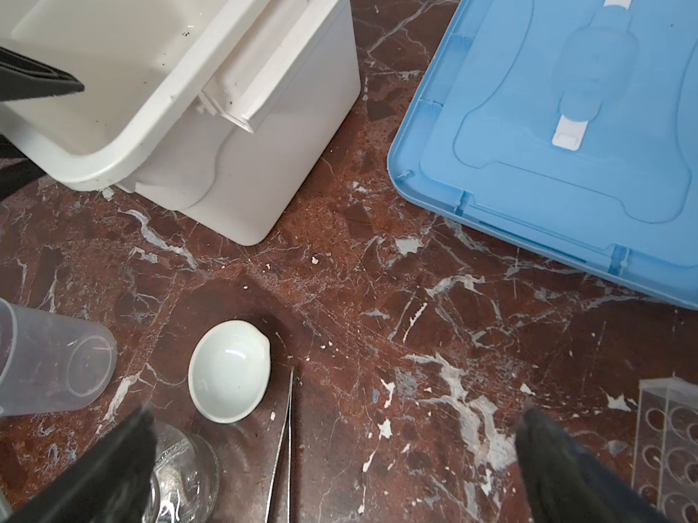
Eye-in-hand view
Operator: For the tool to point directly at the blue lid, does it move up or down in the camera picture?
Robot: Up, in the image.
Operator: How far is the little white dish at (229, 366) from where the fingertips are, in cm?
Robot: Roughly 20.3 cm.
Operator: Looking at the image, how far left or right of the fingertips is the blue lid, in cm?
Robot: 21.6 cm to the right, approximately.
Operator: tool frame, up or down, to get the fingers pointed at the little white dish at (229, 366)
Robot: You'd move down.
